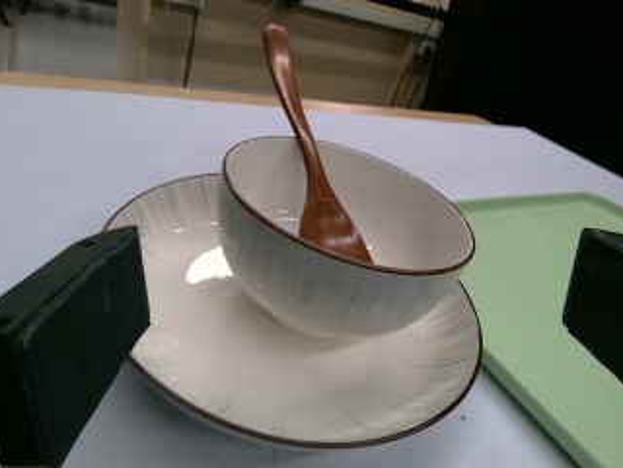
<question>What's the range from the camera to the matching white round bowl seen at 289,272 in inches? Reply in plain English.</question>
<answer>The depth is 6.1 in.</answer>
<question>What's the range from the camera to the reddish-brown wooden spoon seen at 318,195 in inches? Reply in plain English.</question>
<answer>The depth is 8.6 in.</answer>
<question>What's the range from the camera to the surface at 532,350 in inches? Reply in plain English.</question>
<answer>The depth is 9.8 in.</answer>
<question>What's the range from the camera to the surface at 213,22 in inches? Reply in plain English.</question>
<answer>The depth is 58.1 in.</answer>
